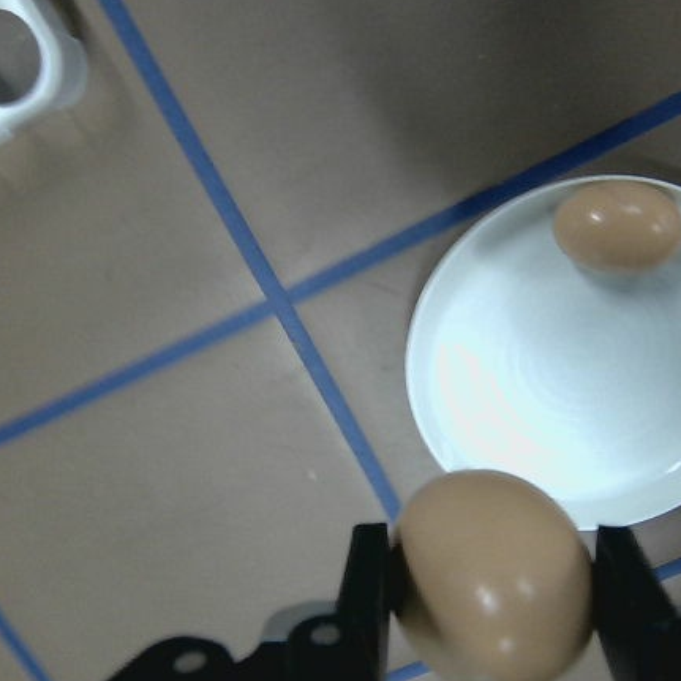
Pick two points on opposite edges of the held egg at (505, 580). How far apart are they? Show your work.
Physical span: about 3.4 cm
Edges: (420, 600), (589, 562)
Span in pixels = sqrt((589 - 420)^2 + (600 - 562)^2) = 173 px
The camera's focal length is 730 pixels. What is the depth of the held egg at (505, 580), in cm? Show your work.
Distance = focal length * physical span / span in pixels = 730 * 3.4 / 173 = 14.3 cm
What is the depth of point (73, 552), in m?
0.395
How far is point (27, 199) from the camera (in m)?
0.339
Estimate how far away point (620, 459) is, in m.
0.372
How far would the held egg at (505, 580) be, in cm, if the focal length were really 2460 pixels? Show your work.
Distance = focal length * physical span / span in pixels = 2460 * 3.4 / 173 = 48.3 cm
